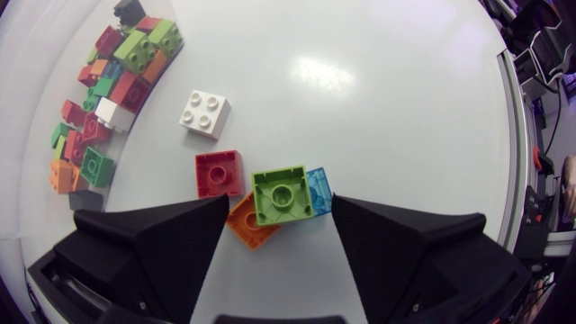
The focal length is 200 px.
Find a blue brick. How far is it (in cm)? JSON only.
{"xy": [320, 191], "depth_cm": 13.6}
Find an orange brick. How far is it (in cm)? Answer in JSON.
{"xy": [250, 223], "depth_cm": 13.4}
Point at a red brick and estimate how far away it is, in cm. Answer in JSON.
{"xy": [219, 173], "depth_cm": 14.5}
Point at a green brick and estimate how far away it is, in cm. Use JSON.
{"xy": [281, 194], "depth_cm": 11.9}
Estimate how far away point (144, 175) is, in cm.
16.0
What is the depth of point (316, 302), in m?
0.135
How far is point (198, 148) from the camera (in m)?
0.164
